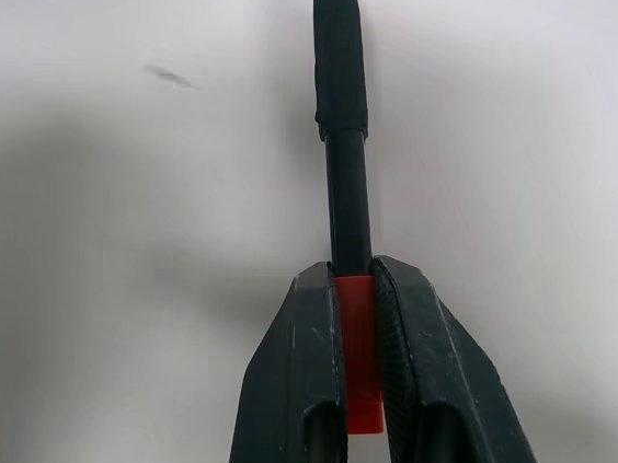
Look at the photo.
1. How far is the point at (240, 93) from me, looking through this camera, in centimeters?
11.7 centimeters
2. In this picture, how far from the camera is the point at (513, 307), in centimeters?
10.8 centimeters
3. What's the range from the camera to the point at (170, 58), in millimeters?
119 millimeters
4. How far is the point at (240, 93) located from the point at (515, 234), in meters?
0.083 meters
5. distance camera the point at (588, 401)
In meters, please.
0.101 meters
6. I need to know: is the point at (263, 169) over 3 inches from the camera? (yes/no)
yes
